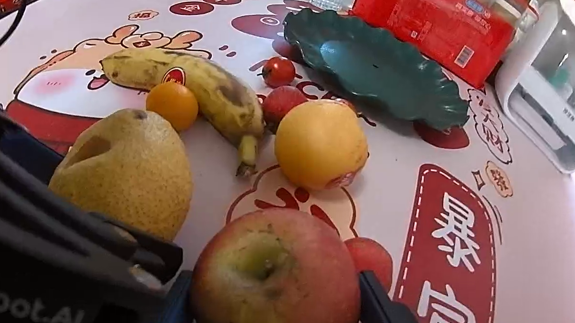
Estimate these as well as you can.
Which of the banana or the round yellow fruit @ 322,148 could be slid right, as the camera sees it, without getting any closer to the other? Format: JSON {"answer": "the round yellow fruit"}
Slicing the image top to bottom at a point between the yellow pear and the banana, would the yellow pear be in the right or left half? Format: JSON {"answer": "left"}
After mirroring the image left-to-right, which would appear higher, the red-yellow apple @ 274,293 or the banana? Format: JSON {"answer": "the banana"}
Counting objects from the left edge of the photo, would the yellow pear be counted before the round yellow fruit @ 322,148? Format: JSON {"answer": "yes"}
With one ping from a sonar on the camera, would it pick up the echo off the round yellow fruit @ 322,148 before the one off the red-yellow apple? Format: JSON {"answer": "no"}
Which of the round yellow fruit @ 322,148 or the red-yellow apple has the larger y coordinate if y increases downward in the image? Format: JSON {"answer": "the red-yellow apple"}
